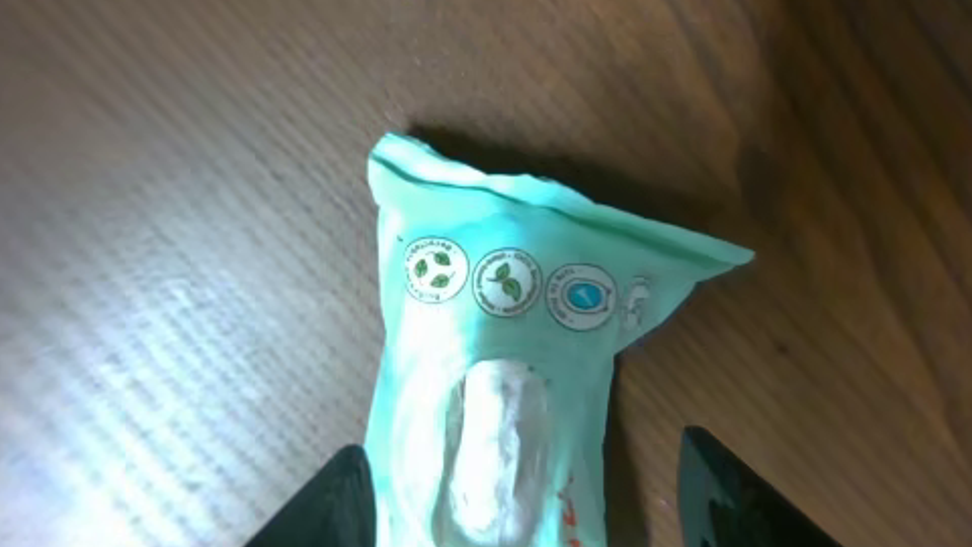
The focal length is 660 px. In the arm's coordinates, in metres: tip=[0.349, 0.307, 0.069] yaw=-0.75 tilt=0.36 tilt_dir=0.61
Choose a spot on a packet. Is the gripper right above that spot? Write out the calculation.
Packet: pixel (529, 276)
Spot straight below the gripper: (496, 427)
Offset right in the picture ≈ 0.007 m
Offset up in the picture ≈ 0.028 m
Picture right, in the arm's axes = (cos(yaw), sin(yaw)) = (cos(-0.75), sin(-0.75)) = (0.732, -0.682)
Picture up, in the arm's axes = (-sin(yaw), cos(yaw)) = (0.682, 0.732)
Move = offset right × picture right + offset up × picture up = 0.007 × (0.732, -0.682) + 0.028 × (0.682, 0.732) = (0.024, 0.016) m
Target = tip + move = (0.349, 0.307) + (0.024, 0.016) = (0.373, 0.323) m
Distance to move = √(0.024² + 0.016²) = 0.029 m
Lined up (within 0.02 m)? 0.029 ≥ 0.02, so no
